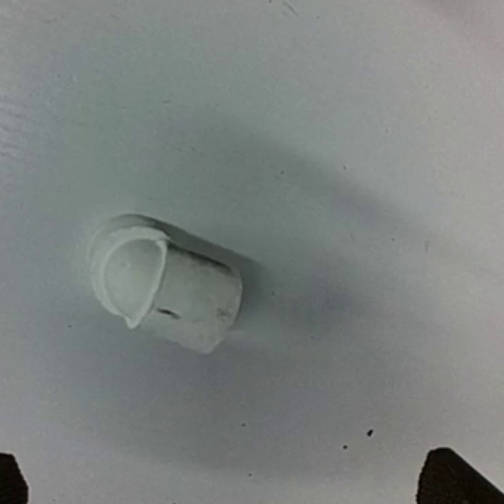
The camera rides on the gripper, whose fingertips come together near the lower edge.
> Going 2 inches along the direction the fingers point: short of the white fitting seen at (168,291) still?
yes
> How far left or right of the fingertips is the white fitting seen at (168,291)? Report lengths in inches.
The arm's lateral step to align the jaws with the white fitting seen at (168,291) is 0.8 inches left.
